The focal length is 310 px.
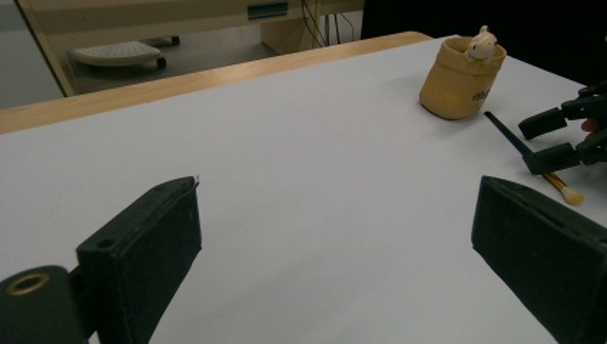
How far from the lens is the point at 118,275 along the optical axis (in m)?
0.060

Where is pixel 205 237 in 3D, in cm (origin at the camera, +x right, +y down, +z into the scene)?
(-7.4, 4.9, 23.4)

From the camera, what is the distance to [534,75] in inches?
19.94

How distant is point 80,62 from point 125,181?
191.2 centimetres

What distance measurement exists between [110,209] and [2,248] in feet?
0.224

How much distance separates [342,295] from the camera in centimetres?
20.7

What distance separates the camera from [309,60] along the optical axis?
53.3 centimetres

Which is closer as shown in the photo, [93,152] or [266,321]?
[266,321]

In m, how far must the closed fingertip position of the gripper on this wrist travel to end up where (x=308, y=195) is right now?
0.160

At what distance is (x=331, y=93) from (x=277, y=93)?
0.072m

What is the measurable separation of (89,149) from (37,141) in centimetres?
5.5

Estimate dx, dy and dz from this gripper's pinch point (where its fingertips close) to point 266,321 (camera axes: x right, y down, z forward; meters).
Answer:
(-0.032, 0.085, 0.078)

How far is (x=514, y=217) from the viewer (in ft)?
0.255

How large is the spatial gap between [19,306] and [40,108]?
434 millimetres

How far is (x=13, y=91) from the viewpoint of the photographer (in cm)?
106.7

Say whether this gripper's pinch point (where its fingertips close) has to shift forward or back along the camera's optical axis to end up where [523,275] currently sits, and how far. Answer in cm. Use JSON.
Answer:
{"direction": "back", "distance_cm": 3.7}

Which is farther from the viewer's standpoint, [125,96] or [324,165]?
[125,96]

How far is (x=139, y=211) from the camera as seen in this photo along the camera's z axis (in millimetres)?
74

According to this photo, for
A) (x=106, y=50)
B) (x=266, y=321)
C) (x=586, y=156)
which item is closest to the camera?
(x=266, y=321)

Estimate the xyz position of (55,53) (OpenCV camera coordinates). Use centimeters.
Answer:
(-89.2, -42.4, 110.4)

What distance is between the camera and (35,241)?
0.221 m

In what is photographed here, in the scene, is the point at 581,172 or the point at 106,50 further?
the point at 106,50

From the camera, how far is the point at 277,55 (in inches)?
77.23

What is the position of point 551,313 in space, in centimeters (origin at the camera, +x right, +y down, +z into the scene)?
(5.5, 3.2, 6.9)

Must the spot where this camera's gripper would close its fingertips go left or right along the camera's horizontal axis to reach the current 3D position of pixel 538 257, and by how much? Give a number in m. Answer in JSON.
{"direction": "right", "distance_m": 0.045}

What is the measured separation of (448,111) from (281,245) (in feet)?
0.881

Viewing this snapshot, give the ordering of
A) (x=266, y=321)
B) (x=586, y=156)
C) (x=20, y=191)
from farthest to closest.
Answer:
(x=586, y=156)
(x=20, y=191)
(x=266, y=321)
